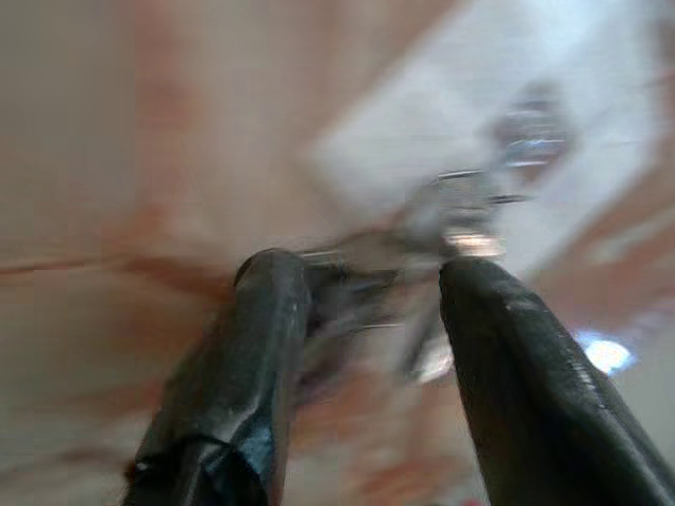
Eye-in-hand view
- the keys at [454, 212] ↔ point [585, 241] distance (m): 0.085
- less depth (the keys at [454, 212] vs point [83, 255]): point [83, 255]
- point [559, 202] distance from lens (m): 0.162
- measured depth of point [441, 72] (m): 0.115
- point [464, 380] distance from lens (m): 0.077
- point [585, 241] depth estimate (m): 0.186
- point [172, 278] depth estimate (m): 0.116
